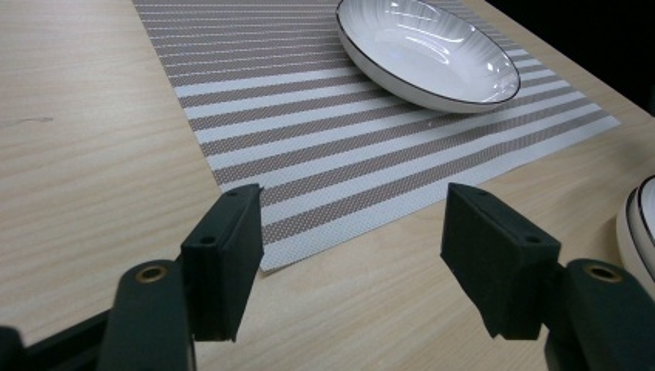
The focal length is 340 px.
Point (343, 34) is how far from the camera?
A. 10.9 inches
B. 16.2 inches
A
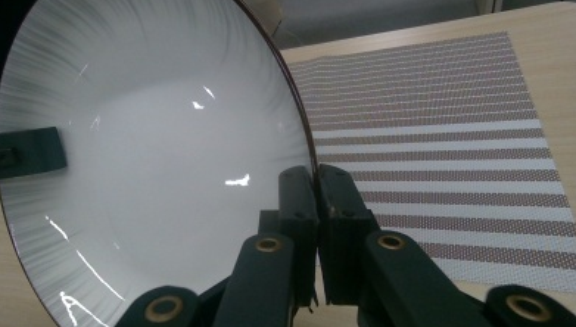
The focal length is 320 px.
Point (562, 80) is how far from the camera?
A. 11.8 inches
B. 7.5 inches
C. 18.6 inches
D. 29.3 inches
A
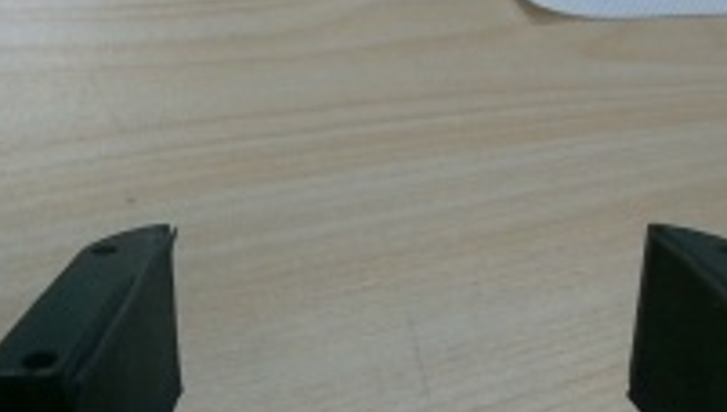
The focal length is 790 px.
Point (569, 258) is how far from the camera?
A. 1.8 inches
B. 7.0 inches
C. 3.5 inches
B
